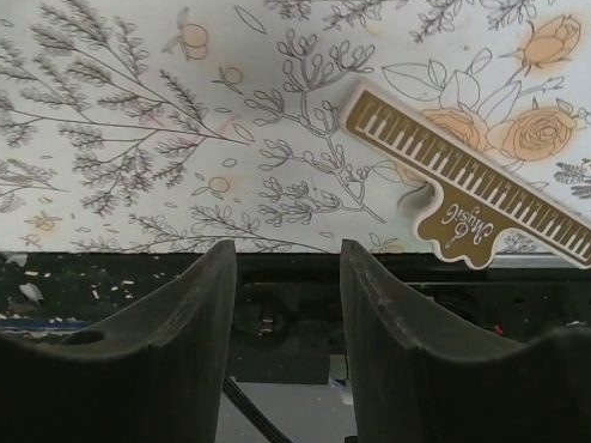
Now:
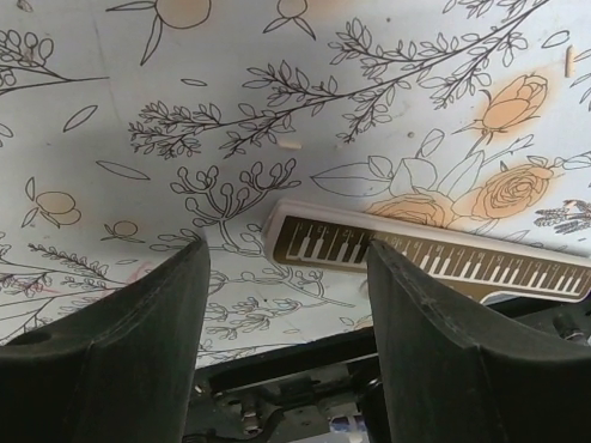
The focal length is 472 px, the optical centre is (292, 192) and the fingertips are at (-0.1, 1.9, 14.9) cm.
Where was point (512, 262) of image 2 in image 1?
[533, 204]
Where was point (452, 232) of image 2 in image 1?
[486, 159]
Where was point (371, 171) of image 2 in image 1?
[429, 76]
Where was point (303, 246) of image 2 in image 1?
[370, 122]
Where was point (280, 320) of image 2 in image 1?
[320, 217]
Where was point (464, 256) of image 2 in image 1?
[494, 182]
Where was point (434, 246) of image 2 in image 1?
[471, 161]
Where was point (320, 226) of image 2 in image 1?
[386, 109]
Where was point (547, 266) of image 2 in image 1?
[562, 219]
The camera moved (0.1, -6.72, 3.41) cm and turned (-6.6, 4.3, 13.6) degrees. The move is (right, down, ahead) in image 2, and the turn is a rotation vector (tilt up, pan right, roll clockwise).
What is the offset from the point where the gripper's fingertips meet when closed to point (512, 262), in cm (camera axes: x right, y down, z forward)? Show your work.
Match in image 1: (533, 204)
Lens distortion: small
Without the rotation = (533, 204) rotated by (6.6, -4.3, -13.6) degrees = (482, 99)
Shift in y = 99 - 262 = -163 px
Pixels from centre = 99 - 192 = -93 px
Depth = (focal length · move down - pixels from centre · move ahead) / shift = (472 · (-6.72) - (-93) · 3.41) / (-163) = (-3171.84 - (-317.13)) / (-163) = -2854.71 / (-163) = 17.5 cm
Right of the camera = (x - centre x) · depth / focal length = (512 - 292) · 17.5 / 472 = 8.2 cm
Down from the camera = (y - centre y) · depth / focal length = (262 - 192) · 17.5 / 472 = 2.6 cm
Offset = (right, down, depth) - fingertips = (8.2, 2.6, 17.5) - (-0.1, 1.9, 14.9) = (8.3, 0.7, 2.6) cm
Between the fingers? no
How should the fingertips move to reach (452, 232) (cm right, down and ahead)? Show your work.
Match in image 1: (486, 159)
Lens distortion: small
Without the rotation = (486, 159) rotated by (6.6, -4.3, -13.6) degrees = (430, 65)
Shift in y = 65 - 232 = -167 px
Pixels from centre = 65 - 192 = -127 px
Depth = (focal length · move down - pixels from centre · move ahead) / shift = (472 · (-6.72) - (-127) · 3.41) / (-167) = (-3171.84 - (-433.07)) / (-167) = -2738.77 / (-167) = 16.4 cm
Right of the camera = (x - centre x) · depth / focal length = (452 - 292) · 16.4 / 472 = 5.6 cm
Down from the camera = (y - centre y) · depth / focal length = (232 - 192) · 16.4 / 472 = 1.4 cm
Offset = (right, down, depth) - fingertips = (5.6, 1.4, 16.4) - (-0.1, 1.9, 14.9) = (5.7, -0.5, 1.5) cm
Between the fingers? no
